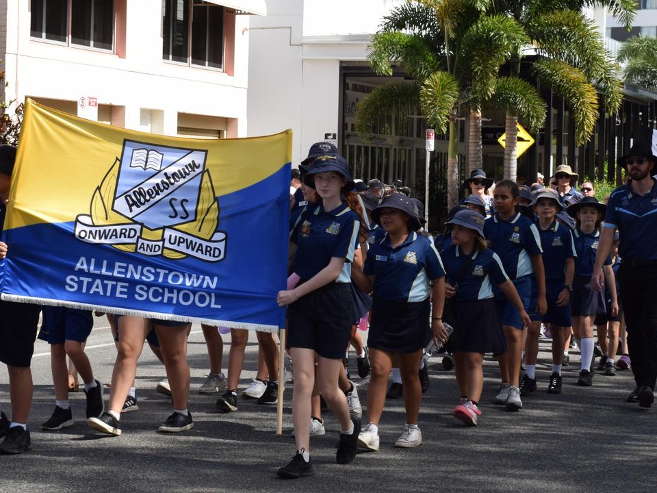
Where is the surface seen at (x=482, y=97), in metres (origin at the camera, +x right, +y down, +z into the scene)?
(4.03, -3.89, 29.58)

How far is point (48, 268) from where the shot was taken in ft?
24.5

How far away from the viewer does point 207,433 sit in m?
8.02

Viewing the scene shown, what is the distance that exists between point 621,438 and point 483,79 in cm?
2216

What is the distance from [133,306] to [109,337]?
628 centimetres

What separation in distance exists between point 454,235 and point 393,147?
34943 millimetres

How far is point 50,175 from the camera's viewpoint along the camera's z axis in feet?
24.6

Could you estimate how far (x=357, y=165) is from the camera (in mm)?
40549

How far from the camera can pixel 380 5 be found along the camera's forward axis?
42839 millimetres

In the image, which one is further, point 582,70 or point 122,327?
point 582,70

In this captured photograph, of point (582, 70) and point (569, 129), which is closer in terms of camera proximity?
point (582, 70)

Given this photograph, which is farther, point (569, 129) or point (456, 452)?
point (569, 129)

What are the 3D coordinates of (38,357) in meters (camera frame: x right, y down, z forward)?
(-2.96, 1.14, 11.69)

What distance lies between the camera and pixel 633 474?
6.99m

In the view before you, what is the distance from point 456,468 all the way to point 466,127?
35.6 m

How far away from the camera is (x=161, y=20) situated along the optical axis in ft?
95.7

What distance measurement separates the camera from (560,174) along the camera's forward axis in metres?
16.0

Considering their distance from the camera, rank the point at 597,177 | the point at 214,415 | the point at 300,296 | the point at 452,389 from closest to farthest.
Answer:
the point at 300,296, the point at 214,415, the point at 452,389, the point at 597,177

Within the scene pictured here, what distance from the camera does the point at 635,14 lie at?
108 feet

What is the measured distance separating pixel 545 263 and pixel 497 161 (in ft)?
125

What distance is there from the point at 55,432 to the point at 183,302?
4.27 feet

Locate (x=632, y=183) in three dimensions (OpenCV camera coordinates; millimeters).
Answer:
(2612, -539, 9713)

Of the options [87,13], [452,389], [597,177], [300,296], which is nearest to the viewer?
[300,296]
